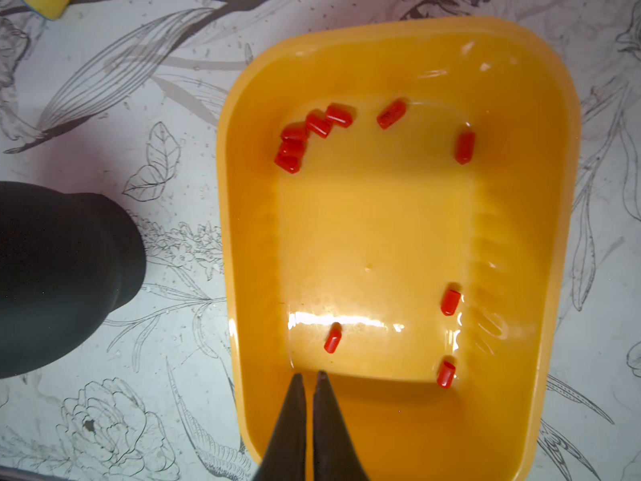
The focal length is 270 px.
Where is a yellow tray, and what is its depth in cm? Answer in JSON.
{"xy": [230, 250], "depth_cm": 14.7}
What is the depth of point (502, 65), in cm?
12.5
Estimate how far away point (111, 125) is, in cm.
21.9
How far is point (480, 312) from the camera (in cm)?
18.6
